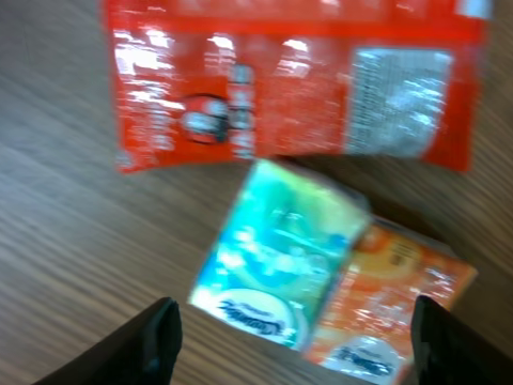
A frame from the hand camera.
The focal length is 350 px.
Operator: Which way should I jog the tool to line it up with the red snack bag at 257,78, left or right?
Robot: My answer: left.
Operator: Determine the axial distance between the fingertips and the red snack bag at 257,78.
Robot: About 0.046 m along the axis.
